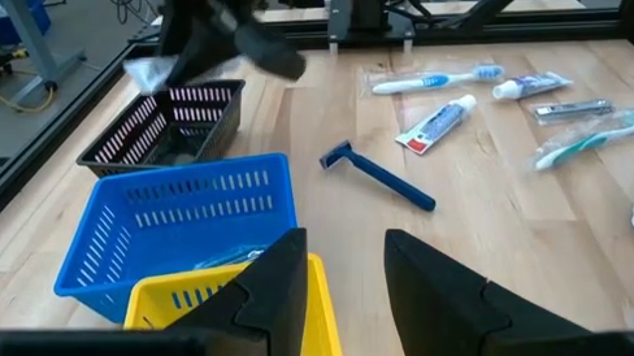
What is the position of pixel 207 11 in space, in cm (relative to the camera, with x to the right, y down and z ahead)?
(-8.1, -12.3, 30.7)

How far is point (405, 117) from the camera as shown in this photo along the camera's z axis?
0.470 m

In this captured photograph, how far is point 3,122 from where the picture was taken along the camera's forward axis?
217.3 cm

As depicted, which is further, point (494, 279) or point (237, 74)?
point (237, 74)

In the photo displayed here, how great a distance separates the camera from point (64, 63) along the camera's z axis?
2585 millimetres

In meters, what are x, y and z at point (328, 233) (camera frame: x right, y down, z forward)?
(0.009, 0.046, 0.348)

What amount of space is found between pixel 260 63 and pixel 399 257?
0.225 m

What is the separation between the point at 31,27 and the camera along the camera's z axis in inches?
92.37

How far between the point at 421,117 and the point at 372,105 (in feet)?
0.197

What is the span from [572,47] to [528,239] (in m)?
0.388

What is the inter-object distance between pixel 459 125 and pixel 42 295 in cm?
41.4

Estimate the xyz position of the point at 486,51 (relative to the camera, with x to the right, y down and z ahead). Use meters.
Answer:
(0.235, -0.176, 0.585)

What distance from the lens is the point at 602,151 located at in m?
0.405

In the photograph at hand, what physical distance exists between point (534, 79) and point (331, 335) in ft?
1.367

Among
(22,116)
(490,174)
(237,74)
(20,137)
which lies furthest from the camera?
(22,116)

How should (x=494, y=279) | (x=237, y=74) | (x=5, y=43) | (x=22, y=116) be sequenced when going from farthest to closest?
(x=5, y=43) → (x=22, y=116) → (x=237, y=74) → (x=494, y=279)

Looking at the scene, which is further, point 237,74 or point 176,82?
point 237,74

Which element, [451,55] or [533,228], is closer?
[533,228]

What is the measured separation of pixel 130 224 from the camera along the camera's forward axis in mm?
347

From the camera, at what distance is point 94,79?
0.564 meters

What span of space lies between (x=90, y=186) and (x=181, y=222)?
0.415 feet

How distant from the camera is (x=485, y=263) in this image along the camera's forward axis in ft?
1.034

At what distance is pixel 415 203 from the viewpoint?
1.187 ft
